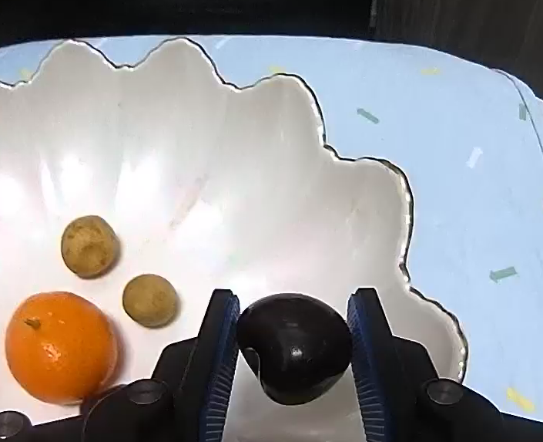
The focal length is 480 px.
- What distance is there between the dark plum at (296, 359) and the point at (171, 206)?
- 5 in
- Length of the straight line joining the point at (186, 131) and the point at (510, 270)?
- 7 in
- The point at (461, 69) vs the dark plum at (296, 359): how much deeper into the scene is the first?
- 7 in
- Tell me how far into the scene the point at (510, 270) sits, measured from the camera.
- 8 in
